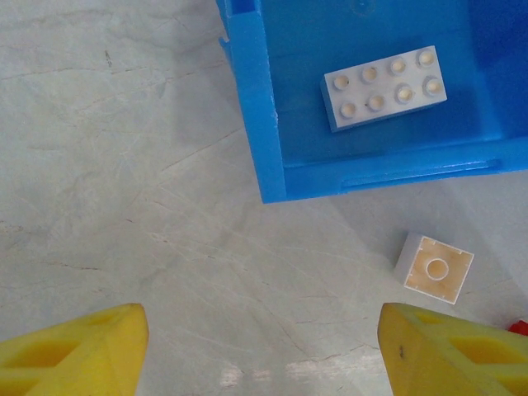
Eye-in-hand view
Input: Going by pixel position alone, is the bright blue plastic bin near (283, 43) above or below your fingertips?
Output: above
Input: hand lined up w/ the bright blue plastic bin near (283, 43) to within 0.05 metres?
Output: no
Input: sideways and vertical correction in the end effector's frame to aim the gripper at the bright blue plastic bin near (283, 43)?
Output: 0.015 metres right, 0.072 metres up
